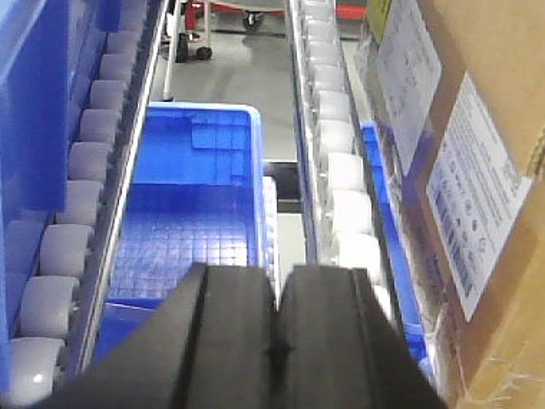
Input: Which sits in front relative to the camera, the point at 475,60 or the point at 539,115?
[a] the point at 475,60
[b] the point at 539,115
Output: [b] the point at 539,115
Input: Distance from the point at 299,358 to the point at 452,60?
[a] 771 mm
[b] 417 mm
[c] 226 mm
Output: [c] 226 mm
Input: Would the point at 518,124 be more than 140 mm from the camera in this shot?
[a] No
[b] Yes
Output: [b] Yes
Input: Give me the range from the camera to the point at 452,60.
[a] 407 mm
[b] 290 mm
Output: [b] 290 mm
Input: Where along the depth axis is the point at 299,358, counting from the camera?
[a] 325 mm
[b] 172 mm
[c] 91 mm
[d] 616 mm
Output: [c] 91 mm
